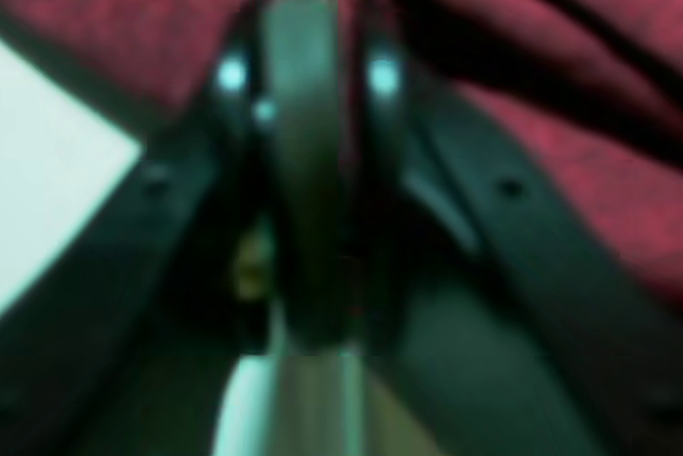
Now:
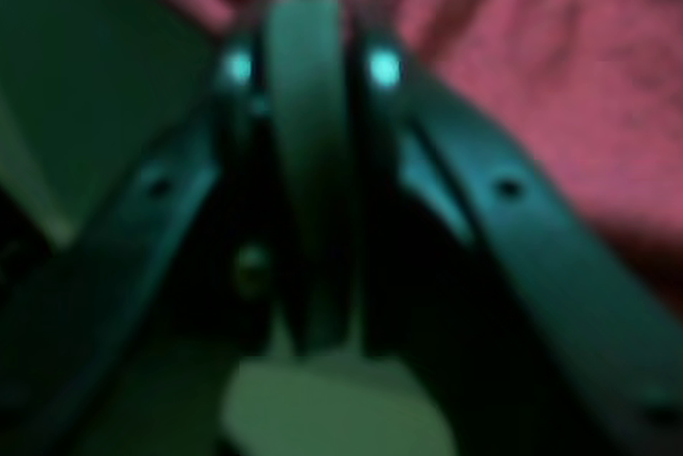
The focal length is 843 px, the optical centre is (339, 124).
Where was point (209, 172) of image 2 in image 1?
on the gripper
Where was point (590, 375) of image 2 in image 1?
on the gripper
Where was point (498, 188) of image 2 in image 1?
on the gripper
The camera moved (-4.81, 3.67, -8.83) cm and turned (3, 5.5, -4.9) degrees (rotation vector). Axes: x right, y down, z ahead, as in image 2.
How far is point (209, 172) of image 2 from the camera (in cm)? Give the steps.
Match in image 1: it moves with the camera, so can't triangulate
Estimated depth ≈ 8.6 cm
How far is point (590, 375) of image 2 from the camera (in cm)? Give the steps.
Match in image 1: it moves with the camera, so can't triangulate
Estimated depth ≈ 5.9 cm
